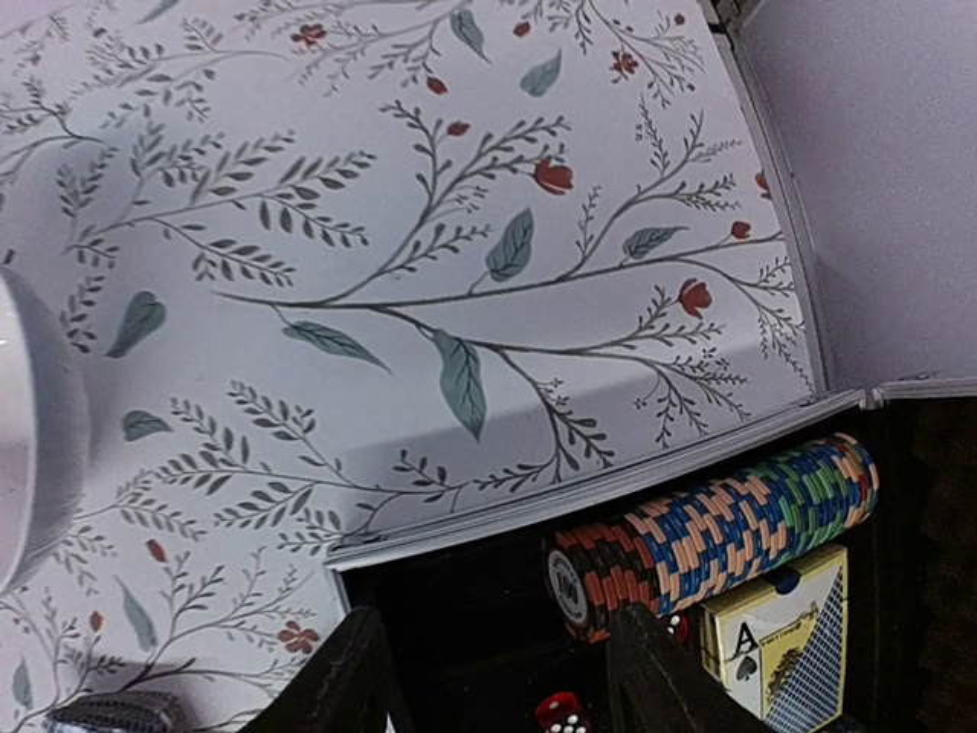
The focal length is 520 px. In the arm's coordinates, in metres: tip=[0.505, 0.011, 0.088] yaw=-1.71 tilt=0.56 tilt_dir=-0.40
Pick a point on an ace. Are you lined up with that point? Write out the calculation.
Ace: at (779, 626)
Going straight down, the gripper lands at: (459, 542)
Error right in the picture ≈ 0.116 m
Error up in the picture ≈ -0.041 m
Picture right, in the arm's axes = (cos(yaw), sin(yaw)) = (cos(-1.71), sin(-1.71)) = (-0.139, -0.990)
Picture up, in the arm's axes = (-sin(yaw), cos(yaw)) = (0.990, -0.139)
Move = error right × picture right + error up × picture up = 0.116 × (-0.139, -0.990) + (-0.041) × (0.990, -0.139) = (-0.057, -0.109) m
New position = tip + move = (0.505, 0.011) + (-0.057, -0.109) = (0.448, -0.098) m
Distance to move = √((-0.057)² + (-0.109)²) = 0.123 m
Lined up (within 0.02 m)? 0.123 ≥ 0.02, so no
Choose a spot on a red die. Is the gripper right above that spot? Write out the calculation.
Red die: at (564, 712)
Going straight down, the gripper lands at: (459, 542)
Error right in the picture ≈ 0.036 m
Error up in the picture ≈ -0.069 m
Picture right, in the arm's axes = (cos(yaw), sin(yaw)) = (cos(-1.71), sin(-1.71)) = (-0.139, -0.990)
Picture up, in the arm's axes = (-sin(yaw), cos(yaw)) = (0.990, -0.139)
Move = error right × picture right + error up × picture up = 0.036 × (-0.139, -0.990) + (-0.069) × (0.990, -0.139) = (-0.073, -0.026) m
New position = tip + move = (0.505, 0.011) + (-0.073, -0.026) = (0.432, -0.015) m
Distance to move = √((-0.073)² + (-0.026)²) = 0.077 m
Lined up (within 0.02 m)? 0.077 ≥ 0.02, so no
